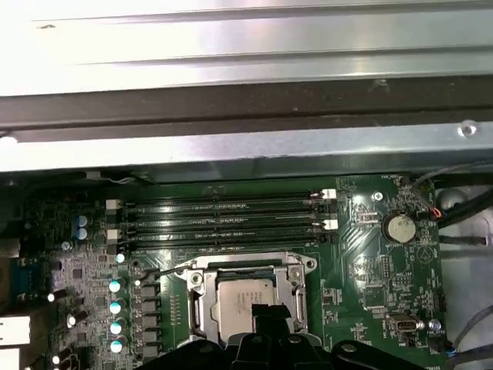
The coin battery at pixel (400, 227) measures 2.4 cm across.
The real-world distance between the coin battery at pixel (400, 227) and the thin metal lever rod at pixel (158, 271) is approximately 17.6 cm.
